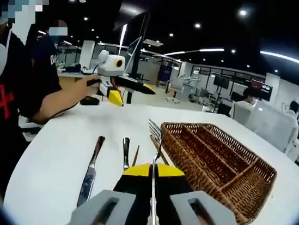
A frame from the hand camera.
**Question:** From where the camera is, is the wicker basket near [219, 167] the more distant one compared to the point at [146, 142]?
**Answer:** nope

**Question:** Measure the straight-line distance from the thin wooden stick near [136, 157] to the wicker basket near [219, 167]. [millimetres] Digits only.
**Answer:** 204

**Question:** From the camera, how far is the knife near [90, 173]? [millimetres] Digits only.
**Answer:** 177

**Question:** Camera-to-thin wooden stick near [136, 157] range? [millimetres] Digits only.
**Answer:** 258

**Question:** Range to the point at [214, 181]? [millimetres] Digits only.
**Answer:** 201

